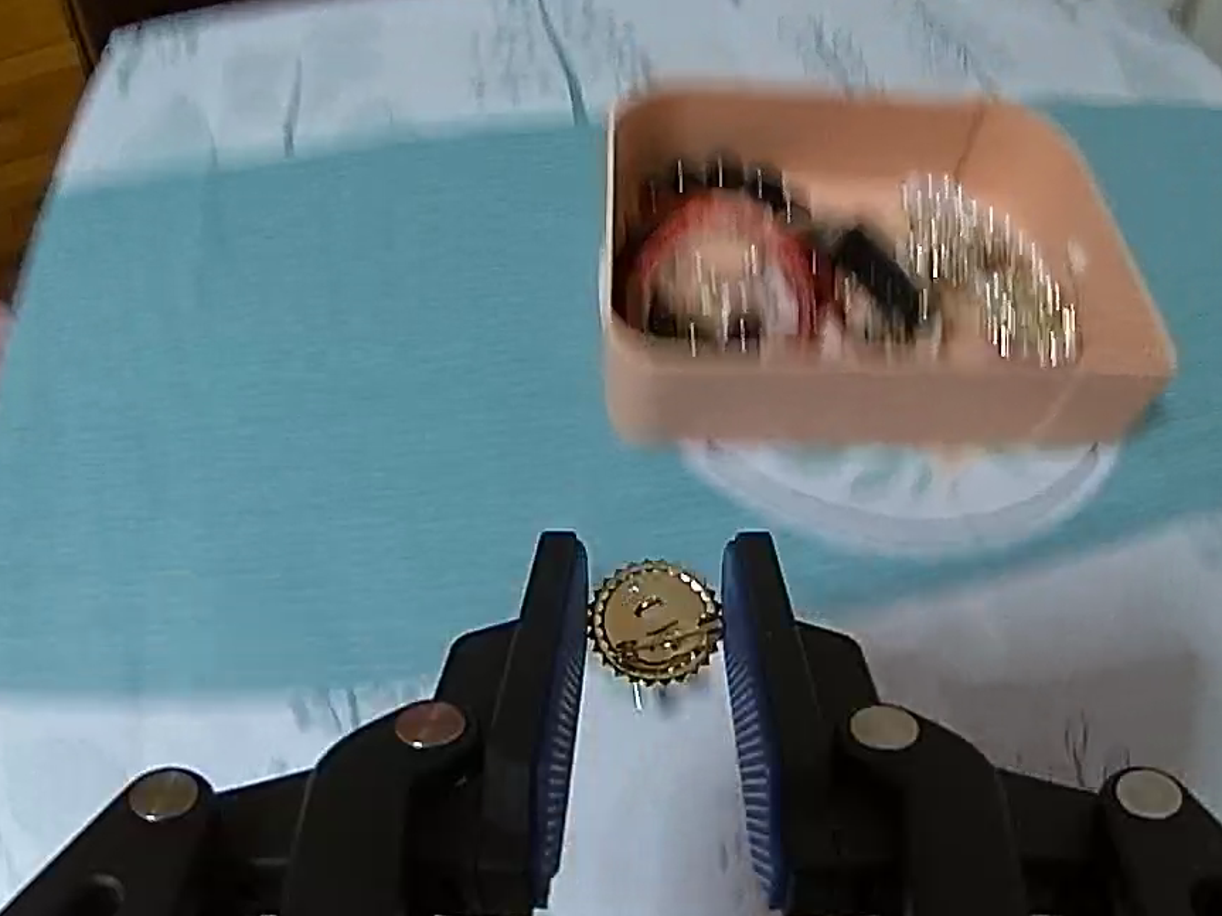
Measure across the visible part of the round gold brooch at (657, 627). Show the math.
Actual size ≈ 2.0 cm
Edge pixels: (629, 564), (683, 684)
Size in the image = √((683 − 629)² + (684 − 564)²) = 132 px
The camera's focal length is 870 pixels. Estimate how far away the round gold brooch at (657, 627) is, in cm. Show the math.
Depth = focal length × actual size ÷ size in the image = 870 × 2.0 ÷ 132 = 13.2 cm
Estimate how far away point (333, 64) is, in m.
0.38
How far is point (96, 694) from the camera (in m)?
0.20
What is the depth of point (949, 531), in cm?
25.1
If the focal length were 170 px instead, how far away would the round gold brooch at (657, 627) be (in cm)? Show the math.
Depth = focal length × actual size ÷ size in the image = 170 × 2.0 ÷ 132 = 2.6 cm
